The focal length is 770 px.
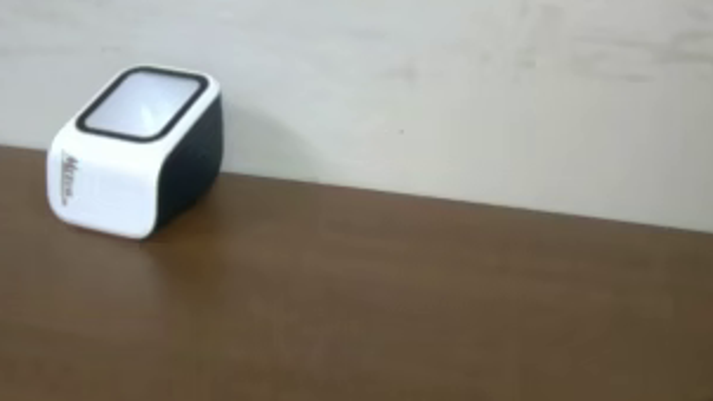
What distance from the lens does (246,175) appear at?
654 mm

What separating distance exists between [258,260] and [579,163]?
264 mm

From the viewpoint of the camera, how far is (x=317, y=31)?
1.975ft

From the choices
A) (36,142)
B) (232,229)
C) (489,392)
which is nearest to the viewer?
(489,392)

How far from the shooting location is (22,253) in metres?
0.508

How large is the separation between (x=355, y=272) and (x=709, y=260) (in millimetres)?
263

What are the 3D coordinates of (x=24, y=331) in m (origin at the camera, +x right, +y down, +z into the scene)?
(-0.185, 0.074, 0.427)

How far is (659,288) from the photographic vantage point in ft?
1.661

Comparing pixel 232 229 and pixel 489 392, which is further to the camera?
pixel 232 229

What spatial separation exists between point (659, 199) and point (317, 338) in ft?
1.047

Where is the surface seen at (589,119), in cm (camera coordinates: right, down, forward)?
(17.7, -6.1, 58.6)

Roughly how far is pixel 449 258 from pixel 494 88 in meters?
0.143

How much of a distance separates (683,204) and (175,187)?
387 millimetres

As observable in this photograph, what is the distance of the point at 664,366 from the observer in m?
0.423

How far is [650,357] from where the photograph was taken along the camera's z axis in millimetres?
431

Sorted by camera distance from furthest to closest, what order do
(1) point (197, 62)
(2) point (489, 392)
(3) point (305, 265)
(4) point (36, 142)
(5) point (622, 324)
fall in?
(4) point (36, 142) → (1) point (197, 62) → (3) point (305, 265) → (5) point (622, 324) → (2) point (489, 392)

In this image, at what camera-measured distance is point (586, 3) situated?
1.823ft

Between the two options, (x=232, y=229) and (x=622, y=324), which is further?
(x=232, y=229)

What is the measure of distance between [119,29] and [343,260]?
0.274 meters

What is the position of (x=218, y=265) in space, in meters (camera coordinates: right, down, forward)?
(-0.091, 0.044, 0.508)

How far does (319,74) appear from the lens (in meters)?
0.614

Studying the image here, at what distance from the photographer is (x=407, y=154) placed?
24.62 inches

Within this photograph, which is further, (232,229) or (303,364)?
(232,229)
